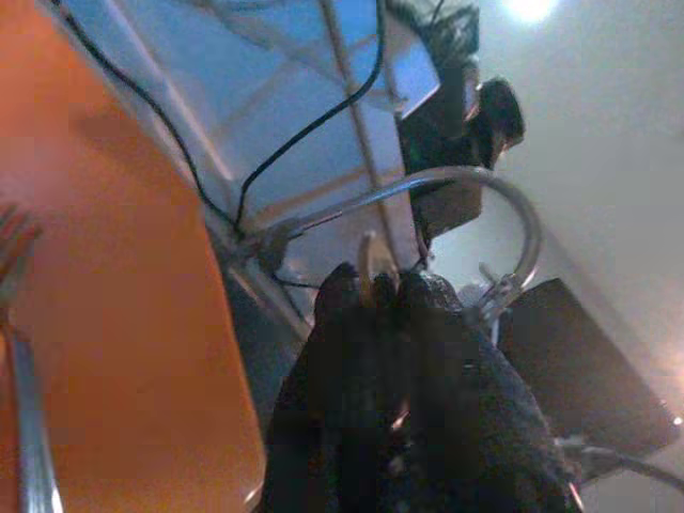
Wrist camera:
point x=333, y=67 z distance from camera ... 41.5 centimeters
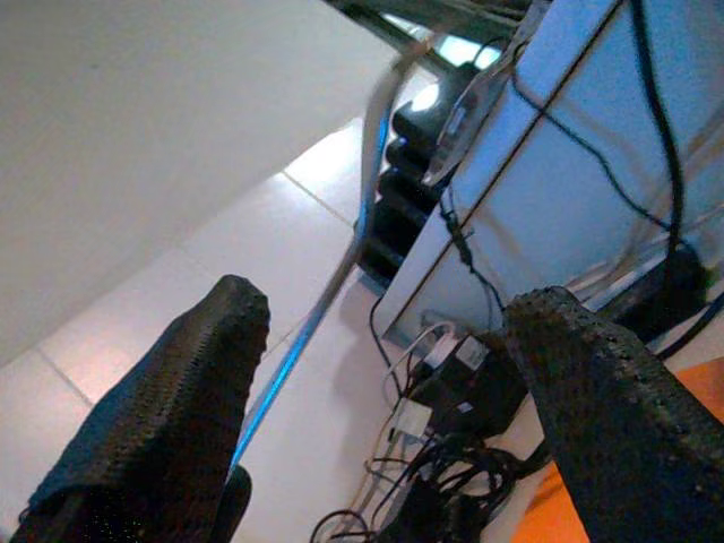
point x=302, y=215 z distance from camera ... 94.6 centimeters
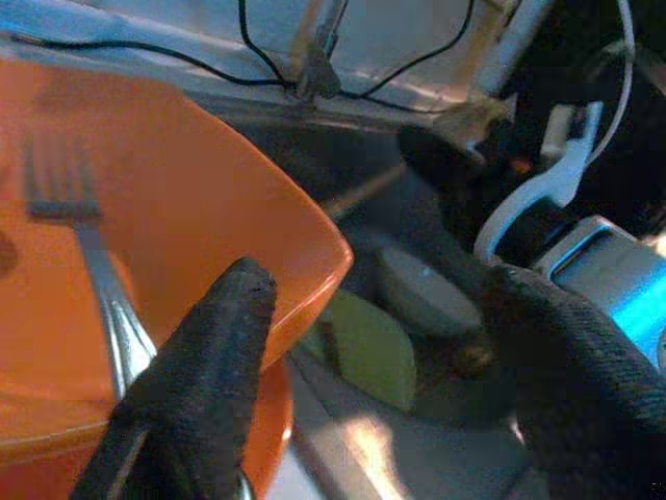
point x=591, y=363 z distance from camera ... 6.6 centimeters
